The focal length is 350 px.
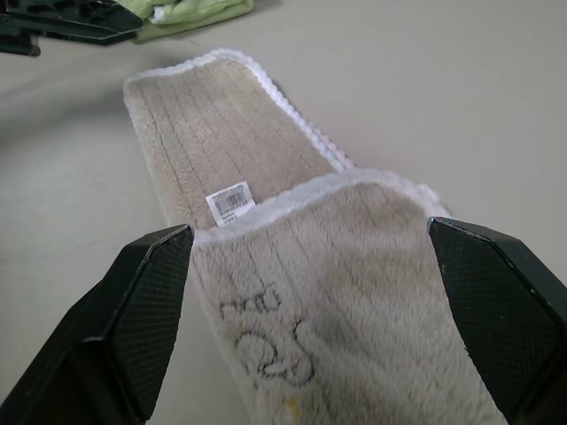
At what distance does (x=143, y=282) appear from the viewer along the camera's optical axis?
6.8 centimetres

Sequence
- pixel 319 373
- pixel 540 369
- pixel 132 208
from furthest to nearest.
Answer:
pixel 132 208
pixel 319 373
pixel 540 369

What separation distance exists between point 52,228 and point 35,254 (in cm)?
1.8

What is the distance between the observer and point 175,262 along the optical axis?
8.9cm

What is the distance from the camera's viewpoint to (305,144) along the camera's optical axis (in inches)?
8.90

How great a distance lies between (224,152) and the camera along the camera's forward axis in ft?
0.742

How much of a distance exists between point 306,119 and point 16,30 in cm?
18.5

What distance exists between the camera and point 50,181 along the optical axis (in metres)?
0.235

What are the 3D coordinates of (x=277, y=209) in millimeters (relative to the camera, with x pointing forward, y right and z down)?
(187, -1, -1)

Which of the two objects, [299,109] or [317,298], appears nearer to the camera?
[317,298]

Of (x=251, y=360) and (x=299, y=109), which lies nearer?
(x=251, y=360)

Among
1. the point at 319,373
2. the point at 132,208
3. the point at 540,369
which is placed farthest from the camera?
the point at 132,208

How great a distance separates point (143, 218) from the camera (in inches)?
7.99

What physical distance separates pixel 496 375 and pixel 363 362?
69 mm

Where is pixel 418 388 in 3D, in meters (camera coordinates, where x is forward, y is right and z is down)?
(0.127, 0.051, 0.065)

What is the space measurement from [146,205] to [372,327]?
0.473 ft

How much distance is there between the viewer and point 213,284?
166 mm

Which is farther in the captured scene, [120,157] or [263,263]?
[120,157]

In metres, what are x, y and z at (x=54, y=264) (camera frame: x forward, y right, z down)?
(0.191, -0.124, 0.029)

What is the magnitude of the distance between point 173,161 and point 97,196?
52 mm

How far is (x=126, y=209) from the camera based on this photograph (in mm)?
210

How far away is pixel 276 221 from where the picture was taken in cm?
18.2
